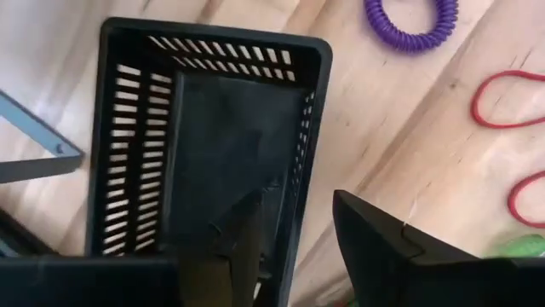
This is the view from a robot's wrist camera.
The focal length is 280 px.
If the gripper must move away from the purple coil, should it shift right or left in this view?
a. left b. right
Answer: a
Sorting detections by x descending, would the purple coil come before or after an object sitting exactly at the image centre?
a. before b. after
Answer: a
